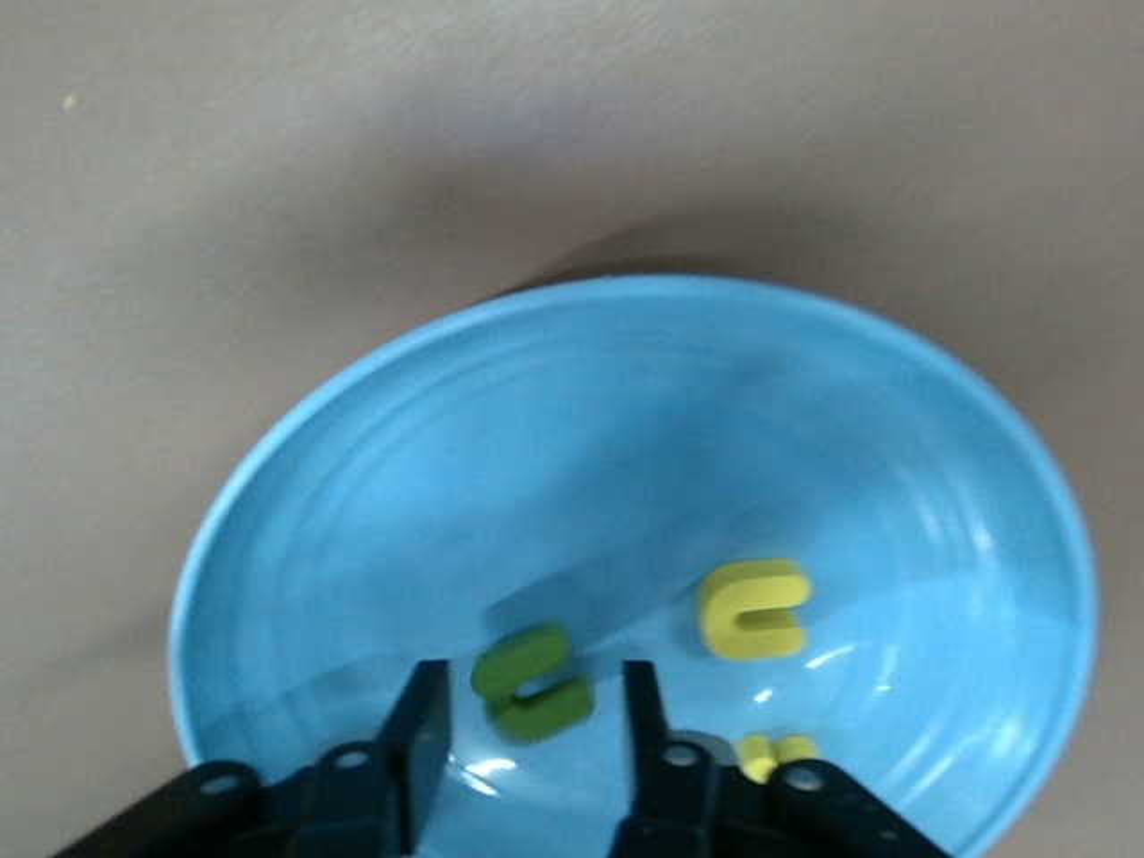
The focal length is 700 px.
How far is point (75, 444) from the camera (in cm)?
14.7
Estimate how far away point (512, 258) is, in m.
0.135
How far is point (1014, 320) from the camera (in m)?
0.144
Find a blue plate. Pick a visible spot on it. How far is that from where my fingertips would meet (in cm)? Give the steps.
Where the fingertips would meet: at (534, 698), depth: about 16.4 cm
Blue plate: at (360, 467), depth: about 14.0 cm
Forward = object depth - fingertip depth = 14.0 - 16.4 = -2.4 cm
Right of the fingertips: about -3.4 cm
Down from the fingertips: about -5.6 cm
Distance = sqrt(forward^2 + right^2 + down^2) = sqrt((-2.4)^2 + (-3.4)^2 + (-5.6)^2) = 7.0 cm
